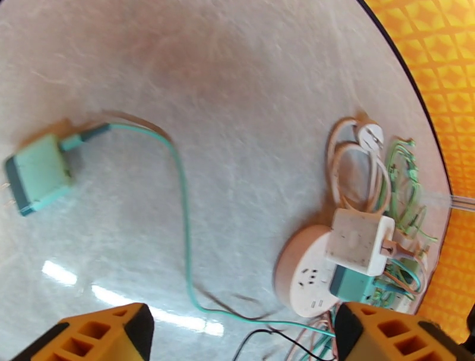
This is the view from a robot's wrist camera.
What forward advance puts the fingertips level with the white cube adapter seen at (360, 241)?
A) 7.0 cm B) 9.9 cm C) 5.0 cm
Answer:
B
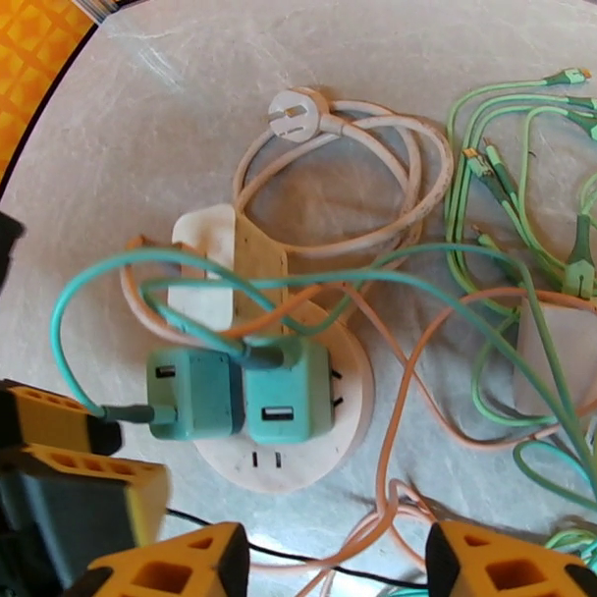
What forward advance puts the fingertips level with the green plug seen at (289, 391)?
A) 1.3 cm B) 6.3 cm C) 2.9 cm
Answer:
B
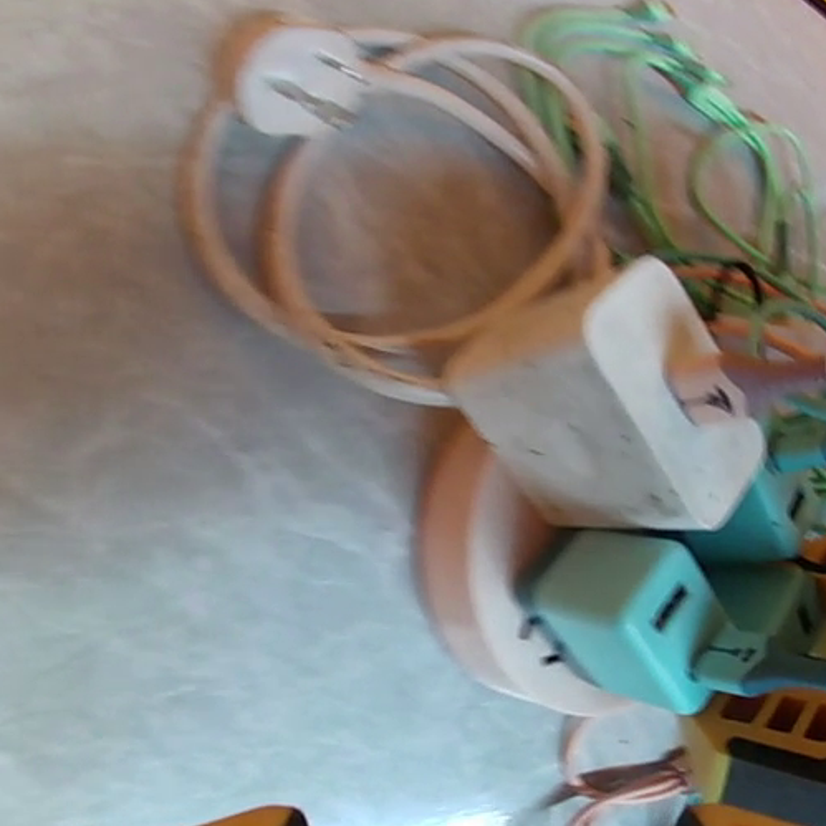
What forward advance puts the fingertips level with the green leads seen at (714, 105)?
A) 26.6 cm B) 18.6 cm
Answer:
A
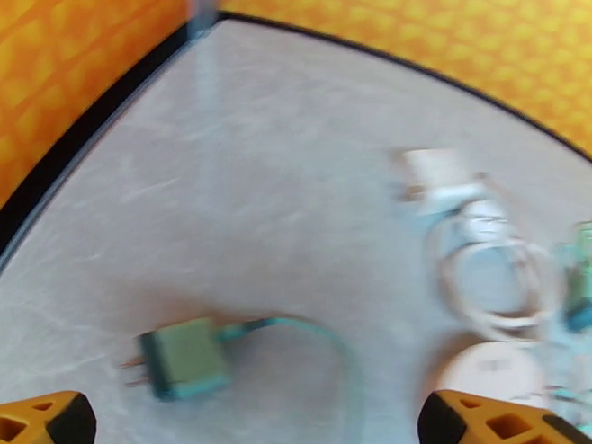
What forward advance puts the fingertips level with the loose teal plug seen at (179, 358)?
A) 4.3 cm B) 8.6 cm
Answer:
B
